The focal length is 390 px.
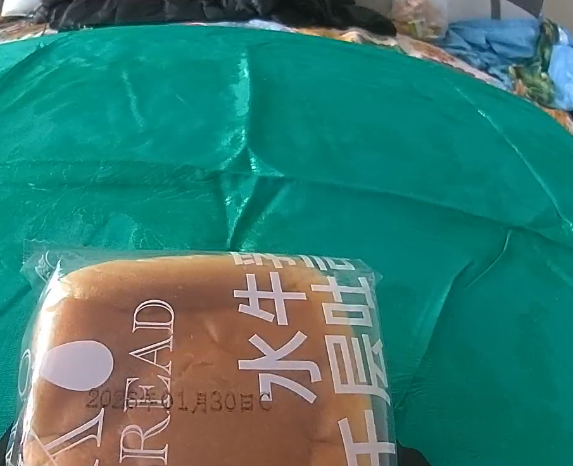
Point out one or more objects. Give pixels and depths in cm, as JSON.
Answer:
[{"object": "bagged milk toast bread", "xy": [206, 407], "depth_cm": 6.7}]

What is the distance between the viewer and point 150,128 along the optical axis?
8.92 inches

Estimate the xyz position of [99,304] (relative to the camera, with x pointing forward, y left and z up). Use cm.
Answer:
(7.6, 4.0, -1.5)

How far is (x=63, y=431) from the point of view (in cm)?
5.7

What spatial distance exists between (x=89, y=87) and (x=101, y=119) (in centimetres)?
7.0

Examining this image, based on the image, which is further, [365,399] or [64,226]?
[64,226]

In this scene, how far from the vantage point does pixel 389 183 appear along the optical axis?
0.220 metres

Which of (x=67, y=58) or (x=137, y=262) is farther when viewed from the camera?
(x=67, y=58)

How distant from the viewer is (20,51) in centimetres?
36.5

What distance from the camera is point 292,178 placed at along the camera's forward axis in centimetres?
20.5

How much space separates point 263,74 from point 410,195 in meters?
0.179

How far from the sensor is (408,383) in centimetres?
12.9

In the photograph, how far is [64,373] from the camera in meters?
0.064

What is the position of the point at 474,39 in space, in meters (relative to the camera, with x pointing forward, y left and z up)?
(1.024, -0.618, 0.618)

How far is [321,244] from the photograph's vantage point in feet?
0.565

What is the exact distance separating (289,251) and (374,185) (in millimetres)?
78

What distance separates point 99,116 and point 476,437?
27.4cm

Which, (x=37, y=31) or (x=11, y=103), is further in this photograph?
(x=37, y=31)
